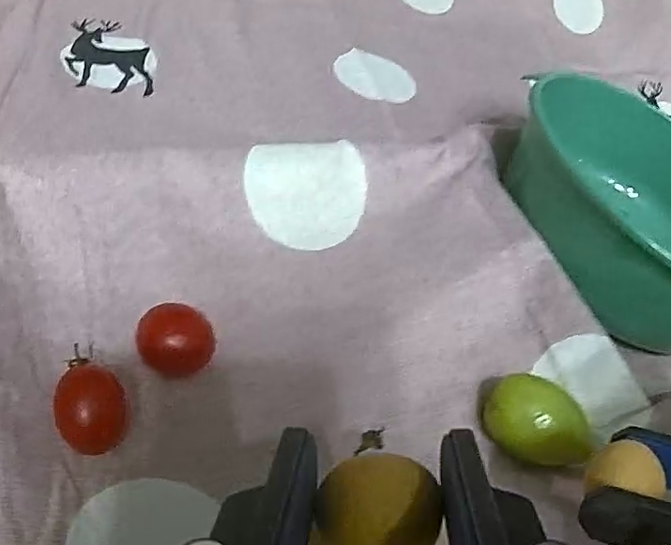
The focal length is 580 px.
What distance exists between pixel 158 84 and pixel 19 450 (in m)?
0.253

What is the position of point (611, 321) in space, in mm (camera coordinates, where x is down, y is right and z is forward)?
(25, 149, 287)

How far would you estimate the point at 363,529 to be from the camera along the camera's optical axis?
0.344 ft

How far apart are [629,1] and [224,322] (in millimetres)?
638

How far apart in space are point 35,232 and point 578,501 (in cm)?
26.0

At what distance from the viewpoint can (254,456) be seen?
208 millimetres

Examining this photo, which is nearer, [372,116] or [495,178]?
[495,178]

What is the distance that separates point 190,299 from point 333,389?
72mm

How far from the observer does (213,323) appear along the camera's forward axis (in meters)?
0.240

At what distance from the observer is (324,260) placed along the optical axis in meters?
0.278

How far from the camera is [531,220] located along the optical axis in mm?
304

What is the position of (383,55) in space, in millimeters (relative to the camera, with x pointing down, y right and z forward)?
(-180, 37, 453)

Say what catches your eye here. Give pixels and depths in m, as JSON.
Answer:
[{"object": "yellow-green fruit", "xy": [379, 508], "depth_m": 0.106}, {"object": "pink cloth", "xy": [197, 158], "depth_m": 0.267}]

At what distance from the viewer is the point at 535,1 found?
585 mm

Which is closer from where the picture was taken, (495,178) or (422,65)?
(495,178)

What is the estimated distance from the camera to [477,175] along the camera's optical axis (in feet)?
1.048

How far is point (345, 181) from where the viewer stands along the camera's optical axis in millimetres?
298

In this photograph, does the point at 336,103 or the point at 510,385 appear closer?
the point at 510,385
